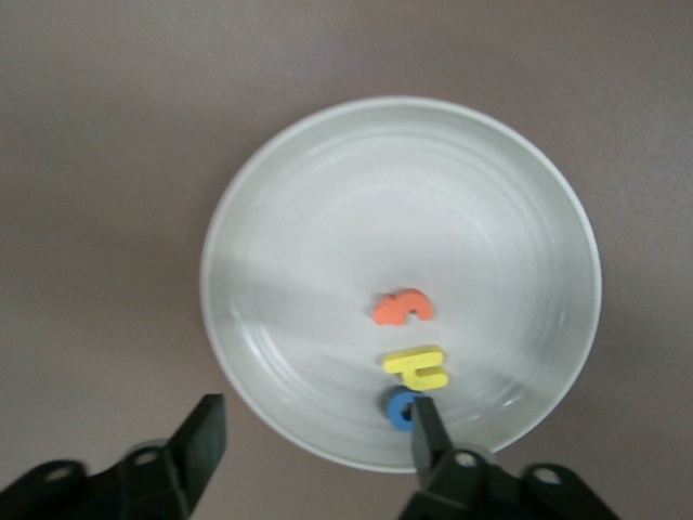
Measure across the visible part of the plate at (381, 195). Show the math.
Actual size ≈ 19.9 cm
Edge pixels: (206, 330), (592, 233)
Size in pixels = sqrt((592 - 206)^2 + (330 - 233)^2) = 398 px
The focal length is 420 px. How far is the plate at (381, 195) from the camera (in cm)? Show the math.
Depth = focal length * actual size / size in pixels = 420 * 19.9 / 398 = 21.0 cm
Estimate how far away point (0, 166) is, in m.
0.24
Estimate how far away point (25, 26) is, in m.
0.22
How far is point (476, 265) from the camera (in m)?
0.22
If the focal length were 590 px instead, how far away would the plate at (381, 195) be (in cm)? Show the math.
Depth = focal length * actual size / size in pixels = 590 * 19.9 / 398 = 29.5 cm
